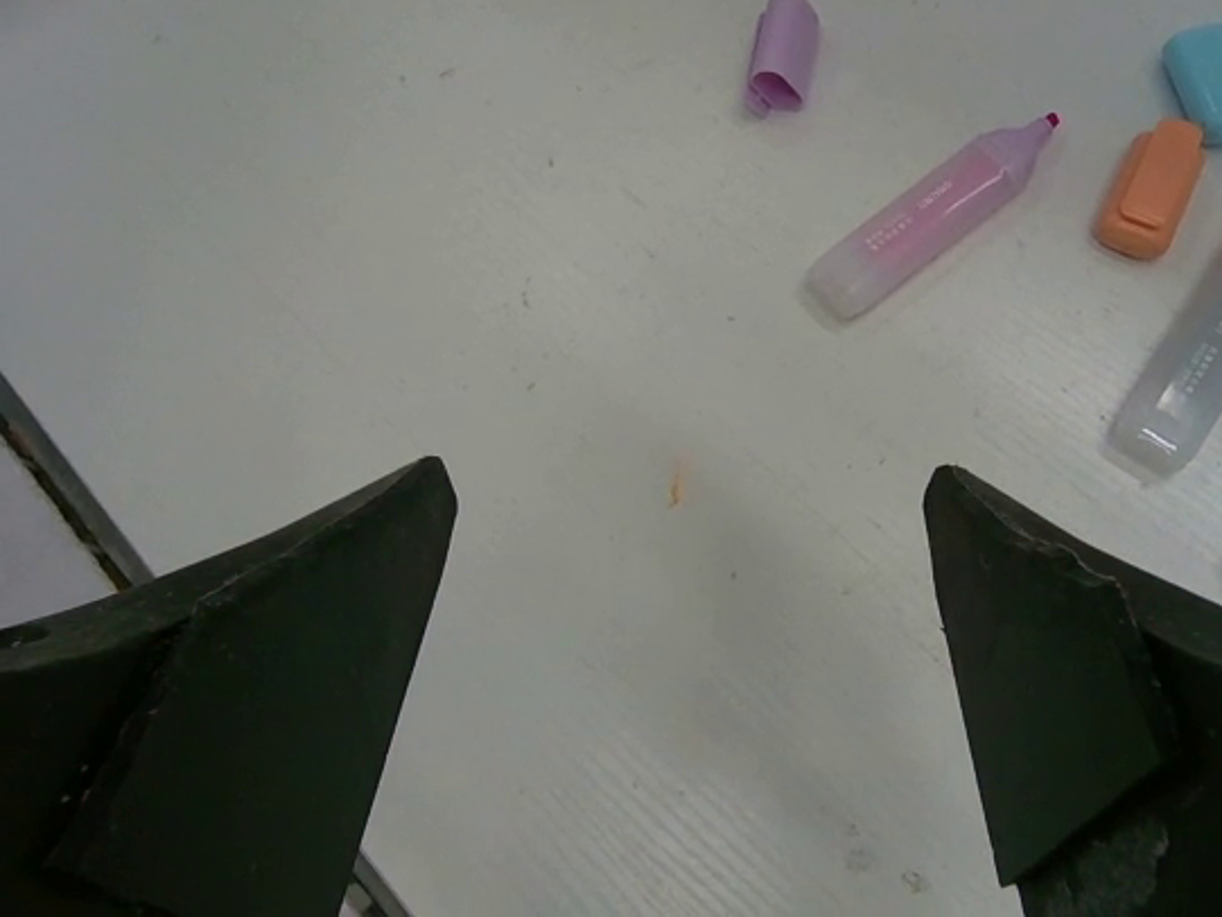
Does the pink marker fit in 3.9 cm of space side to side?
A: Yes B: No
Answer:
A
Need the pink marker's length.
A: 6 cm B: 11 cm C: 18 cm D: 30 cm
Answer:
B
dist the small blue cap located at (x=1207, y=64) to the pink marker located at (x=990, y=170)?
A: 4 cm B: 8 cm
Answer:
B
